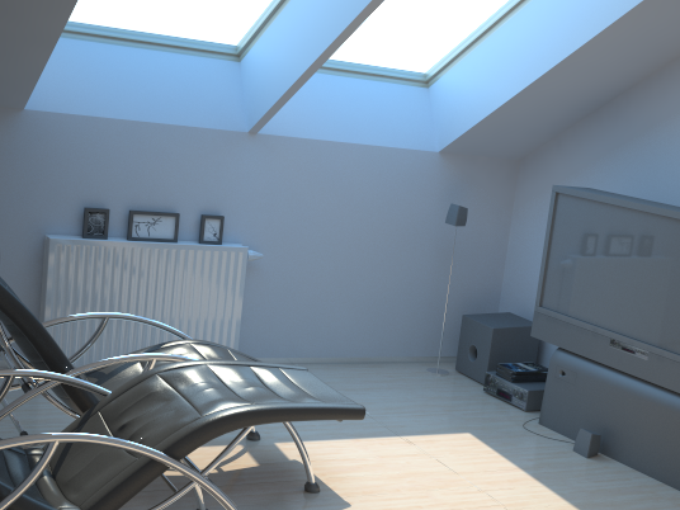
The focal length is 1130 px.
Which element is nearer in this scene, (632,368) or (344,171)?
(632,368)

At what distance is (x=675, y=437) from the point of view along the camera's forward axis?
583 centimetres

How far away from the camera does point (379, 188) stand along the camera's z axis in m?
7.64

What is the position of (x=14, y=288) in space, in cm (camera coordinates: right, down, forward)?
(-187, 20, 675)

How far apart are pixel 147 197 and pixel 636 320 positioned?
3.01 meters

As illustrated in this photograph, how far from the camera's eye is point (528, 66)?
6.85 metres

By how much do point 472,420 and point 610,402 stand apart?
88cm

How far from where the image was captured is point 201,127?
7.04 metres

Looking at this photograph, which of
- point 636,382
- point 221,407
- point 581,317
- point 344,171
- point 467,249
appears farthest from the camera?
point 467,249

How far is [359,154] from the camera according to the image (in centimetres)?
752

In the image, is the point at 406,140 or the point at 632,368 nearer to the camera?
the point at 632,368

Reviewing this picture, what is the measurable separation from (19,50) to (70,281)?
4.73ft

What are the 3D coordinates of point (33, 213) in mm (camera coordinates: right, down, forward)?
(-1749, -232, 6721)

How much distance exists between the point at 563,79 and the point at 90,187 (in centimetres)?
289

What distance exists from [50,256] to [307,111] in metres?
1.89

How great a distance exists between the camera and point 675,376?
589 cm

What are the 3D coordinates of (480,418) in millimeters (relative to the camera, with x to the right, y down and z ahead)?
(850, 992, 6770)

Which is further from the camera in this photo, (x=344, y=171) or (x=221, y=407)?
(x=344, y=171)

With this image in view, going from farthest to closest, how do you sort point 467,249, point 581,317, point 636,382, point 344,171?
point 467,249 > point 344,171 > point 581,317 > point 636,382

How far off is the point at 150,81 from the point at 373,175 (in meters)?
1.57

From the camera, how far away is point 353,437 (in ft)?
20.2

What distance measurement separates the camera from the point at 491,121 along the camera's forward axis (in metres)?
7.33

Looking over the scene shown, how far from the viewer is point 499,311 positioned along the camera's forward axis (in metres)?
8.23
